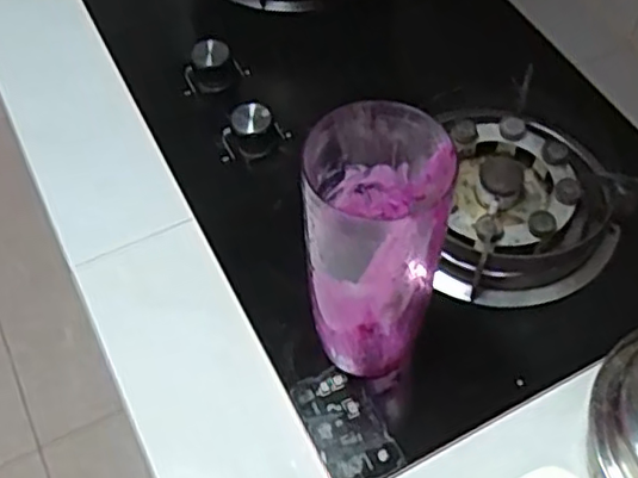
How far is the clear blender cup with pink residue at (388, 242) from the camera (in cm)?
50.0
